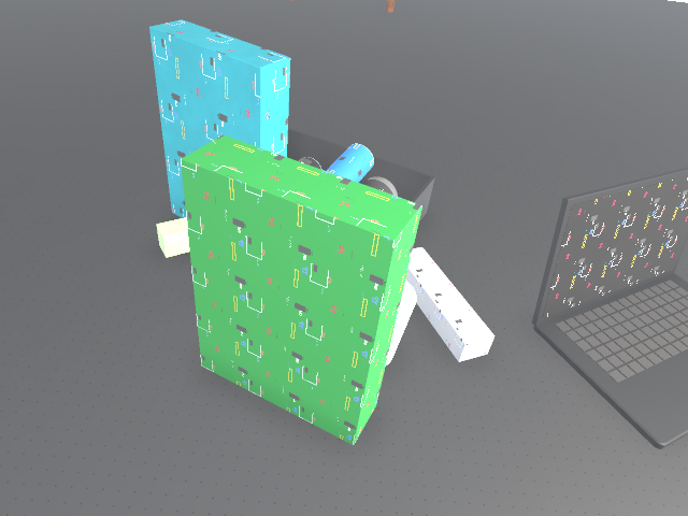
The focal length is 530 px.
Judge whether the box @ (296, 280) lies more than 70 cm away from the camera.
Answer:
no
Tell me how far it is between the block @ (173, 237) and the box @ (296, 280). Tell me briefly.
Answer:
Approximately 36.8 cm.
How far is the laptop @ (624, 299) located from the point at (602, 332)? Tell me briefly.
Answer:
Just about 9.9 cm.
Which is closer to where the photo was taken from, the block @ (173, 237) or the point at (319, 129)? Tell me briefly.
Answer:
The block @ (173, 237), it seems.
What depth does the camera see the laptop @ (624, 299) at? Tell me briefly.
Answer:
The depth is 81.3 cm.
